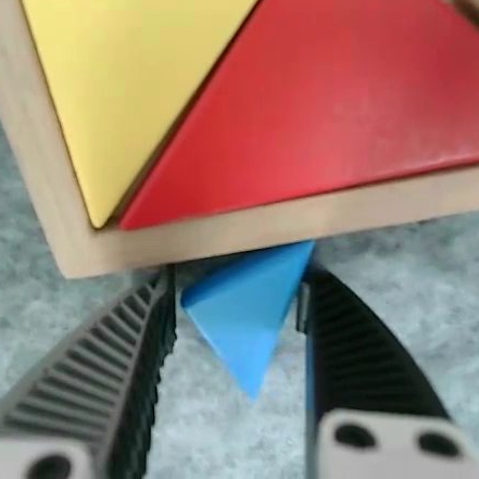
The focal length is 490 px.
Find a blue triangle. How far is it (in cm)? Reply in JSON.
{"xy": [237, 305], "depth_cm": 11.6}
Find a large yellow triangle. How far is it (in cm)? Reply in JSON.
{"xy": [131, 30], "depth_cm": 9.0}
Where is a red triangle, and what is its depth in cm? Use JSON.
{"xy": [353, 82], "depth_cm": 9.5}
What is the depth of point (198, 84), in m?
0.095
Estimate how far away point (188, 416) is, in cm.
14.5
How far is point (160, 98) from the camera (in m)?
0.096
